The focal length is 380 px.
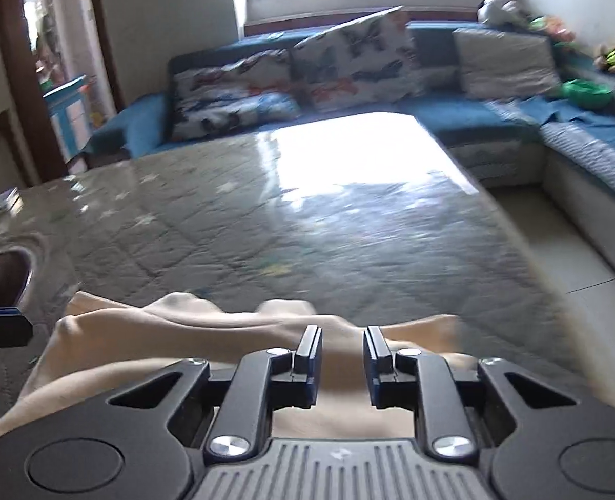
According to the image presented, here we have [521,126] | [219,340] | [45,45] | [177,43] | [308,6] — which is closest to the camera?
[219,340]

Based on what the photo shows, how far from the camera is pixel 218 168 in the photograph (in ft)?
1.461

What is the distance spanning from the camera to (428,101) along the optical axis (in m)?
1.577

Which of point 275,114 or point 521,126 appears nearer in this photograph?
point 521,126

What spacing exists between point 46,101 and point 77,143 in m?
0.613

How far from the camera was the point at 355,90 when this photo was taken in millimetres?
1622

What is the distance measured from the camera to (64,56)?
2.971 meters

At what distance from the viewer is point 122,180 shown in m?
0.477

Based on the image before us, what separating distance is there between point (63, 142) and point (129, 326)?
3.097m

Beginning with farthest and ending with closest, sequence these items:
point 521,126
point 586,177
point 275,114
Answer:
point 275,114 → point 521,126 → point 586,177

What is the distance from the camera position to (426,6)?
2.064 meters

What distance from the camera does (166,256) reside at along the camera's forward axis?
30.8 cm

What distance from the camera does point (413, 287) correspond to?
9.34 inches

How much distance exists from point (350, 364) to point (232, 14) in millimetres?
2002

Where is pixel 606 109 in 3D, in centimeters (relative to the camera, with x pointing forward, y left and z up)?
(125.6, -136.5, 65.5)

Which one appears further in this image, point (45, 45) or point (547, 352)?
point (45, 45)

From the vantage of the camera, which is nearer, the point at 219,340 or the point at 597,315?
the point at 219,340

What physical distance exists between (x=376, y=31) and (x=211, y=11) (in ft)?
2.801

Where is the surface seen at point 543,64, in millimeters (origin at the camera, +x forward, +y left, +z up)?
(1520, -1208, 975)

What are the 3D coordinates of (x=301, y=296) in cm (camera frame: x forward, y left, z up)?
(24.7, 0.4, -3.0)

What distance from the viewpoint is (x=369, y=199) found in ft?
1.096

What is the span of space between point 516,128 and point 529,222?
379 millimetres

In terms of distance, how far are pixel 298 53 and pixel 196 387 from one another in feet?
5.982
